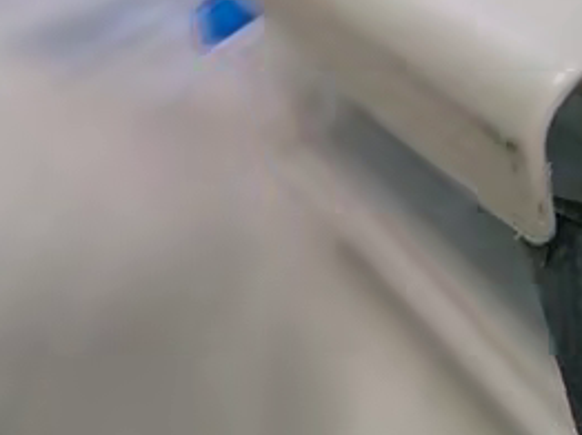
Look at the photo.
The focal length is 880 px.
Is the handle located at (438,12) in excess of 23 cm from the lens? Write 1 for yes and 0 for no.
0
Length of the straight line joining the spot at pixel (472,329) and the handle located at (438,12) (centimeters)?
20.3 cm
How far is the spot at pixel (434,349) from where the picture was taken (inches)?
11.4 in
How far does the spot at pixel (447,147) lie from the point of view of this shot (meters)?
0.109 m
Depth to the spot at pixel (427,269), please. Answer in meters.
0.313 m
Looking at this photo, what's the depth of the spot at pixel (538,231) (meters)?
0.099 m
